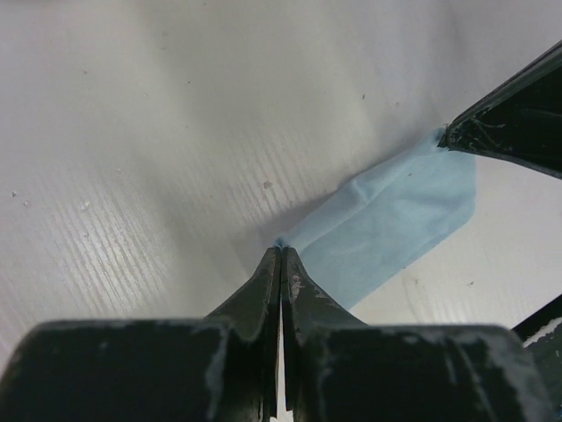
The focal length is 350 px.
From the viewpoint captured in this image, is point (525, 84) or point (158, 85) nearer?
point (525, 84)

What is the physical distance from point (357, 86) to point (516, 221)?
0.443ft

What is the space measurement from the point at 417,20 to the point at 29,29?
0.18 meters

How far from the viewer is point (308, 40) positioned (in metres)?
0.17

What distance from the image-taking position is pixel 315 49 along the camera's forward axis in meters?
0.17

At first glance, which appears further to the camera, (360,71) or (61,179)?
(360,71)

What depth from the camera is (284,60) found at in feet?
0.55

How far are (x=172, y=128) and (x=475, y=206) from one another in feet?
0.58

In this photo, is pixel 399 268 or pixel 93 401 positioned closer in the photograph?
pixel 93 401

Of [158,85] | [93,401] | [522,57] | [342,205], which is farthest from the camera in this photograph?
[522,57]

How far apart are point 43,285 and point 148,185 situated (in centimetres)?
6.0

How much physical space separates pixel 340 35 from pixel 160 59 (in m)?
0.09

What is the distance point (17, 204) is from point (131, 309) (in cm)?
6.4

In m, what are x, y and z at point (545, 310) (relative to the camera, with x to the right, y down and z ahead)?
(0.178, 0.066, 0.228)

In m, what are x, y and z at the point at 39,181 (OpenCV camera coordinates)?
(-0.100, -0.012, 0.144)

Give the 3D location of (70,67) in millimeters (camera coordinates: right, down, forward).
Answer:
(-88, -60, 144)

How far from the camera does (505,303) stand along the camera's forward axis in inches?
8.58

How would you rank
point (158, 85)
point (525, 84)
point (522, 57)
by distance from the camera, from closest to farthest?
1. point (525, 84)
2. point (158, 85)
3. point (522, 57)

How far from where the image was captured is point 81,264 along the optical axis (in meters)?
0.15

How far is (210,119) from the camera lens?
16.1 cm

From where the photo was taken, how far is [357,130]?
0.18 m

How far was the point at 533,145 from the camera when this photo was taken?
0.457 feet

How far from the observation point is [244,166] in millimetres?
167
